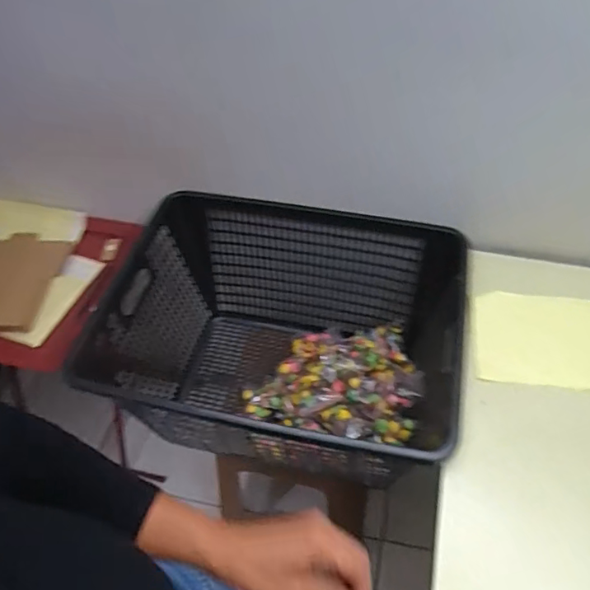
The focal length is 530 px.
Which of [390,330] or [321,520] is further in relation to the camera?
[390,330]

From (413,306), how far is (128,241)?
58.9 cm

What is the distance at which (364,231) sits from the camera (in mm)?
970

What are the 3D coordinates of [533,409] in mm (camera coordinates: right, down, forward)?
(340, 164, 750)

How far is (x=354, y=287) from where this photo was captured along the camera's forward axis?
1067mm

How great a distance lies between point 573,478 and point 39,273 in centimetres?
101.0

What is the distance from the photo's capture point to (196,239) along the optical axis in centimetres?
107.6

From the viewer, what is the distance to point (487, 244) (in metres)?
1.006

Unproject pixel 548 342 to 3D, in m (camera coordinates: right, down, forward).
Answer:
(0.382, 0.071, 0.791)

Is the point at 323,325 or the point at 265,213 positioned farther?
the point at 323,325

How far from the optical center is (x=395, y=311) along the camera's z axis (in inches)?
42.28

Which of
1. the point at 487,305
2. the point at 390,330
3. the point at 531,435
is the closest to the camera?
the point at 531,435

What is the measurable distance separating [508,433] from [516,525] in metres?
0.122

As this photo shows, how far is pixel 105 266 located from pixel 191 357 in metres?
0.264

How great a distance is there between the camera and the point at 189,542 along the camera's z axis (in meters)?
0.426

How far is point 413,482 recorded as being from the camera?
127.6 cm

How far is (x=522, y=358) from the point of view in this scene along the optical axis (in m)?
0.782

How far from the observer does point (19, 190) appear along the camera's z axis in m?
1.143

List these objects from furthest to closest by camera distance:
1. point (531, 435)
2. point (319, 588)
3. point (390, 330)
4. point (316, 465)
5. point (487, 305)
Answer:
point (390, 330), point (316, 465), point (487, 305), point (531, 435), point (319, 588)

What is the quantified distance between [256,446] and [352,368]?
0.225m

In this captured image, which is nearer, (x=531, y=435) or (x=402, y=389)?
(x=531, y=435)

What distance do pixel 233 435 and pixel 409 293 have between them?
42.5cm

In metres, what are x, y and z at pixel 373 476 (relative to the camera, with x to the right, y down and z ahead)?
(0.134, 0.308, 0.900)
